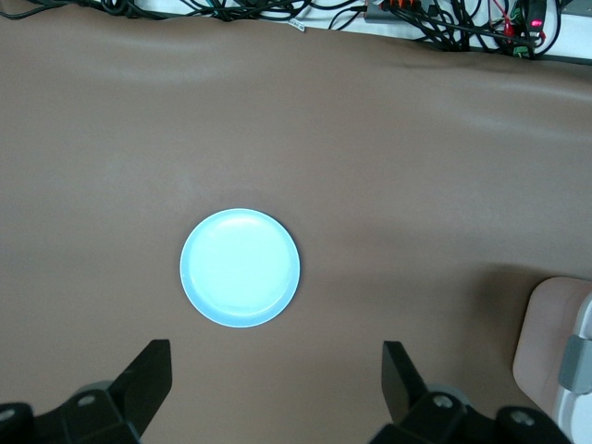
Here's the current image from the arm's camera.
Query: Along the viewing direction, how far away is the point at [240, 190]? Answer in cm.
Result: Roughly 56.9 cm.
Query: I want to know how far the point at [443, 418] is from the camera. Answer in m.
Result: It's 0.097 m away.
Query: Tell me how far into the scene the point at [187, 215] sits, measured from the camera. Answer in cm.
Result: Estimated at 57.0 cm.
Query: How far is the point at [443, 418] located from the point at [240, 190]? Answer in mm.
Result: I'd say 502 mm.
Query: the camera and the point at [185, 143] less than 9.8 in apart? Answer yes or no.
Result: no
